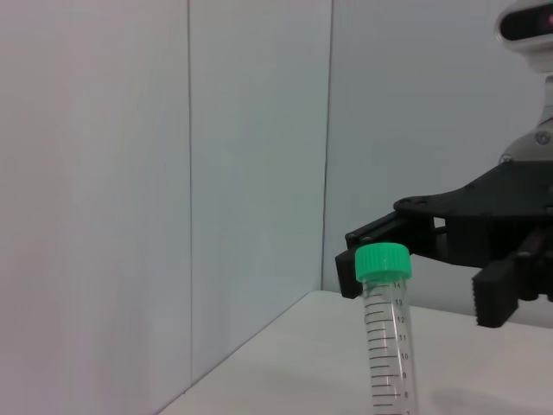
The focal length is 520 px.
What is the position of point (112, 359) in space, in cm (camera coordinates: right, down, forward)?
(-13.5, 12.7, 45.3)

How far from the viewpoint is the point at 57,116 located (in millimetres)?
369

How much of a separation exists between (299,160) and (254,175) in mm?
135

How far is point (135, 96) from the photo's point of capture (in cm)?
43.6

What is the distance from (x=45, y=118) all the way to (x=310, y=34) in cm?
46.9

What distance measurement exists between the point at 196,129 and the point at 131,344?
212 millimetres

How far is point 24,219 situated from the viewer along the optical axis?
1.169ft

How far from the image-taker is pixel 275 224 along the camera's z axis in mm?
712

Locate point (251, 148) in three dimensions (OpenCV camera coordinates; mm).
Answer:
(-22, -74, 627)

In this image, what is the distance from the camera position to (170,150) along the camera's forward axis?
1.597 feet

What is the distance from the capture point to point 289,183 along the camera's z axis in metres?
0.74

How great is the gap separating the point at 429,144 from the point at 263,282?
1.069ft

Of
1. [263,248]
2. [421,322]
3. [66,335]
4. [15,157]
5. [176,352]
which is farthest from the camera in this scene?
[421,322]

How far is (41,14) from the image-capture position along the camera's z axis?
34.8 centimetres

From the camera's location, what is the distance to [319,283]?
2.948ft

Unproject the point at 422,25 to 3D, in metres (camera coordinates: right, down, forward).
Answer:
(0.218, -0.265, 0.761)

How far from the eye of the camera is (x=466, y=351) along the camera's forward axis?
681mm

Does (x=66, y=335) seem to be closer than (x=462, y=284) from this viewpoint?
Yes

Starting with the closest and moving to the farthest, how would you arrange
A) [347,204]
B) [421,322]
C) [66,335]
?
[66,335] → [421,322] → [347,204]

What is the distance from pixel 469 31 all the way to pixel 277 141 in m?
0.31

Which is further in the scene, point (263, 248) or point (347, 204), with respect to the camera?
point (347, 204)

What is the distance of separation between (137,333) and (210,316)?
0.12 meters

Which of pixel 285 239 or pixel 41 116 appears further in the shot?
pixel 285 239
